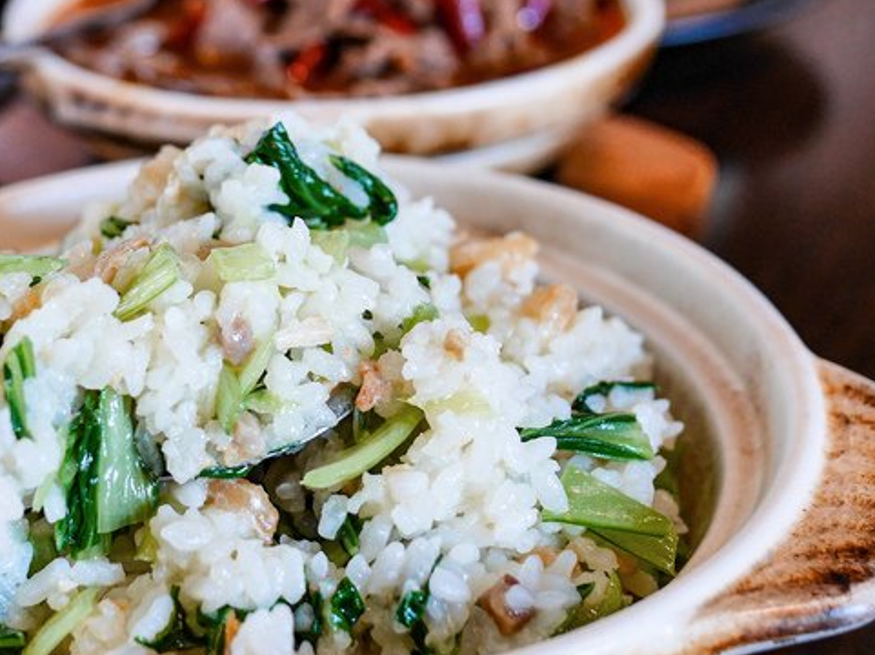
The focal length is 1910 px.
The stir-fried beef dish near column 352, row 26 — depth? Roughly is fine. In camera coordinates, the stir-fried beef dish near column 352, row 26 has a depth of 57cm.
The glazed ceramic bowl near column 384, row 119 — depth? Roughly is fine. In camera coordinates, the glazed ceramic bowl near column 384, row 119 has a depth of 50cm.
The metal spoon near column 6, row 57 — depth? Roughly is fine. In camera coordinates, the metal spoon near column 6, row 57 has a depth of 55cm.
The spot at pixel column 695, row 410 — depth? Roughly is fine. In camera coordinates, the spot at pixel column 695, row 410 has a depth of 38cm.
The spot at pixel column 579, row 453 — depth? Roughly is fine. In camera coordinates, the spot at pixel column 579, row 453 has a depth of 36cm.
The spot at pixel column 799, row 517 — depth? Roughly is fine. In camera coordinates, the spot at pixel column 799, row 517 has a depth of 33cm.
